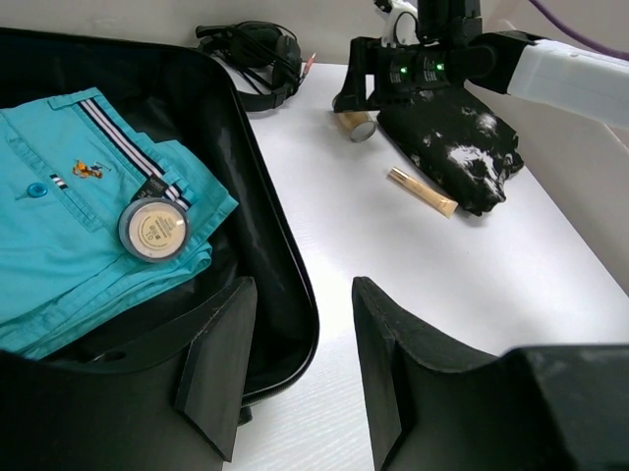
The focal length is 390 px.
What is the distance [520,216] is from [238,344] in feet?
2.406

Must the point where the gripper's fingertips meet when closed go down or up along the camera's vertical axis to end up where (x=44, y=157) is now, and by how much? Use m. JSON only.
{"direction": "up", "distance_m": 0.101}

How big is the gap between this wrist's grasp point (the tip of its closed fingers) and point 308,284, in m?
0.211

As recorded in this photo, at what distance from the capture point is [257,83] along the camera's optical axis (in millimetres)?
655

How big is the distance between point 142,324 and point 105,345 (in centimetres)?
3.6

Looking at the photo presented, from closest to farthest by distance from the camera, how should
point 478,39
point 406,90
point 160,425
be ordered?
point 160,425
point 478,39
point 406,90

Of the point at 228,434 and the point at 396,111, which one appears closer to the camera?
the point at 228,434

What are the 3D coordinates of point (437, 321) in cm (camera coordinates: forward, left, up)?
(52.3, -16.4, -10.9)

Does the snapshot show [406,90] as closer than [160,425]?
No

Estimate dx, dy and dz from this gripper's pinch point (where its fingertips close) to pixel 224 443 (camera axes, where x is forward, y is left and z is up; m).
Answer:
(-0.047, 0.019, -0.038)

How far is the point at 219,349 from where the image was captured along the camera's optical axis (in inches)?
3.81

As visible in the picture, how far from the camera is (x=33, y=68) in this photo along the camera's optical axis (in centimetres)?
41.6

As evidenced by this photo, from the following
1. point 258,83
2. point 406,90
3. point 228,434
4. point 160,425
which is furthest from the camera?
point 258,83

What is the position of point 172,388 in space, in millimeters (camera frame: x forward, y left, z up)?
(67, 25, -26)

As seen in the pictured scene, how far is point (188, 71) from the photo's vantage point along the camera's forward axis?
0.471 meters

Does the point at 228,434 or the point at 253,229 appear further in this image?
the point at 253,229

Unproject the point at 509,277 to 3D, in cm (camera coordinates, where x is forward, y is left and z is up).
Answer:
(62.2, -31.3, -5.9)

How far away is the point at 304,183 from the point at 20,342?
384mm

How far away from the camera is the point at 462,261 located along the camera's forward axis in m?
0.603

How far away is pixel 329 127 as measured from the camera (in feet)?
2.168

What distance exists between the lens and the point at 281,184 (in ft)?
1.822

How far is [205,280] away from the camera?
0.402m

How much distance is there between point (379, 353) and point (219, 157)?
39.2cm

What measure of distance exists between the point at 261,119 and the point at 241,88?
73 millimetres

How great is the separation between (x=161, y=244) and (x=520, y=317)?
51.8 cm

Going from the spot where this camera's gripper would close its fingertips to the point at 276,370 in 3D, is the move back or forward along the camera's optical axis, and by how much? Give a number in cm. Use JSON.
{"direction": "forward", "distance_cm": 18.3}

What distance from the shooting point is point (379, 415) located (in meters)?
0.090
